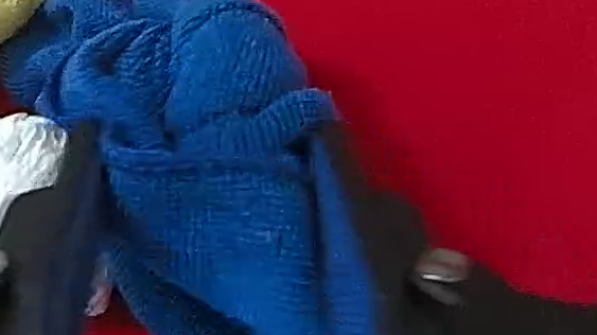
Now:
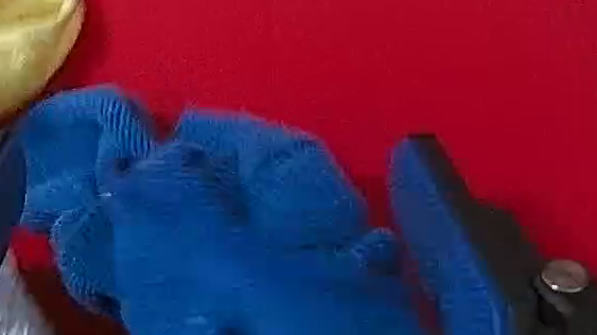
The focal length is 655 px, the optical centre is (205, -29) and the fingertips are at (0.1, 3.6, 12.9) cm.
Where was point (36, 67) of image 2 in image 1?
[31, 2]
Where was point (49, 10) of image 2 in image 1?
out of view
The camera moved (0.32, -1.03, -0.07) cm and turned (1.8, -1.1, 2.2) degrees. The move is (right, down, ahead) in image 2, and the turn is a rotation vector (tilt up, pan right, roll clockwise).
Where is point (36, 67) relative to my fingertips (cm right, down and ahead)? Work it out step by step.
Same point in image 1: (31, 2)
Lens distortion: small
Corrected for the turn = (31, 2) rotated by (-1.8, 1.1, -2.2) degrees = (46, 29)
Disparity in y = 29 − 67 = -38 px
Pixels from centre = 29 − (-29) = 58 px
Depth = (focal length × move down − pixels from centre × move ahead) ÷ disparity = (655 × (-1.03) − 58 × (-0.07)) ÷ (-38) = (-674.65 − (-4.06)) ÷ (-38) = -670.59 ÷ (-38) = 17.6 cm
Right of the camera ≈ -4.7 cm
Down from the camera ≈ 2.7 cm
Offset = (right, down, depth) − fingertips = (-4.7, 2.7, 17.6) − (0.1, 3.6, 12.9) = (-4.8, -0.9, 4.7) cm
Would the fingertips close on that exact spot? no
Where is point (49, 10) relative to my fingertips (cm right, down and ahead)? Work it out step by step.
Same point in image 1: out of view, so can't triangulate
Estimated depth ≈ 19.5 cm
Right of the camera ≈ -4.8 cm
Down from the camera ≈ 1.2 cm
Offset = (right, down, depth) − fingertips = (-4.8, 1.2, 19.5) − (0.1, 3.6, 12.9) = (-4.9, -2.4, 6.6) cm
Would the fingertips close on that exact spot? no
